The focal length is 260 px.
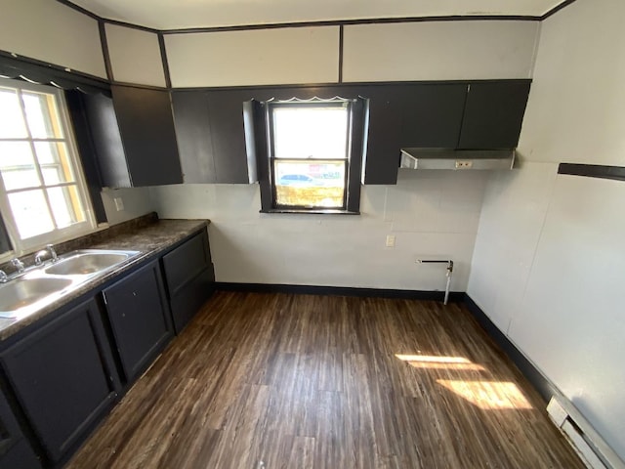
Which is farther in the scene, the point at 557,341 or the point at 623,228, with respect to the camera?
the point at 557,341

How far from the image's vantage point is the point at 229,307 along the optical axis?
2811mm

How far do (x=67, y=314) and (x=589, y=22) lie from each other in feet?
11.1

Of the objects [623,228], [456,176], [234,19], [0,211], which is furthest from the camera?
[456,176]

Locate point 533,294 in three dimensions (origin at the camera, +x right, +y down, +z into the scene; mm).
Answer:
(1618, 439, 1876)

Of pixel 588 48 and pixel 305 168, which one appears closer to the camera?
pixel 588 48

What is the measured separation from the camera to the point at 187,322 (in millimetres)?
2523

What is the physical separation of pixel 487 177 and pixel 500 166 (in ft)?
1.40

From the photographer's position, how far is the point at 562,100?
1676mm

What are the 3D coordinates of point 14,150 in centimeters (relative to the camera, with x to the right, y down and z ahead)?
(-195, -54, 167)

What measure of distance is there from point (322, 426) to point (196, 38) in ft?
9.98

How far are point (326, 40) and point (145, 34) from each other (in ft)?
4.80

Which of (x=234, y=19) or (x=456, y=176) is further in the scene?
(x=456, y=176)

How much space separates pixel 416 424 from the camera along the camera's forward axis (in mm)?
1603

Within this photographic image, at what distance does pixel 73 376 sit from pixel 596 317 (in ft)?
9.55

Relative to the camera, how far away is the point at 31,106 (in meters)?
1.77

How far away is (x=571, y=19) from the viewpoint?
5.35ft

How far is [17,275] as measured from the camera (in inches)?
63.0

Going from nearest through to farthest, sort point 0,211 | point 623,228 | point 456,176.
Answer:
point 623,228
point 0,211
point 456,176

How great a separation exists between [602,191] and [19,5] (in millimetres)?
3415

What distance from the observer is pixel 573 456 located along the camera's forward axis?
1.43 metres

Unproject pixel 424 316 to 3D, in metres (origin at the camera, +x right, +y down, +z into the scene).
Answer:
(1.15, 0.84, 2.63)

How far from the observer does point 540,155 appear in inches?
72.3
